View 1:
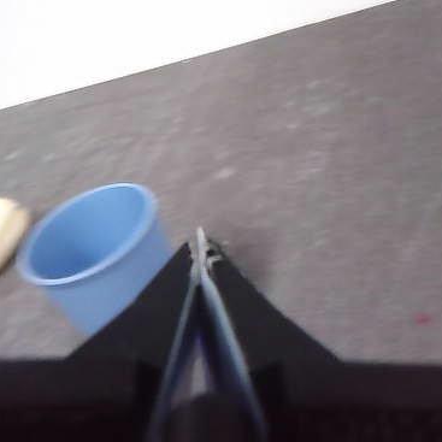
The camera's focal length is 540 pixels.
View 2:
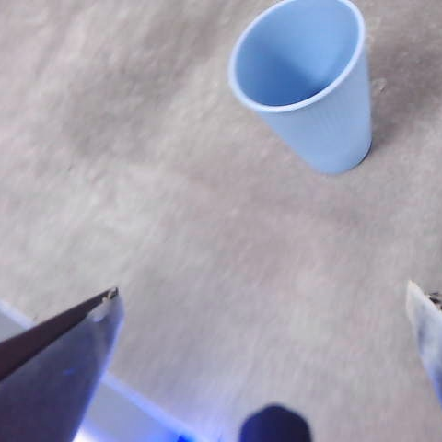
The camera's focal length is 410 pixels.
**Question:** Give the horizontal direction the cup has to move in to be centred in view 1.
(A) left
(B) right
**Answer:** B

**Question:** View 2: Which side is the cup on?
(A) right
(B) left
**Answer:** A

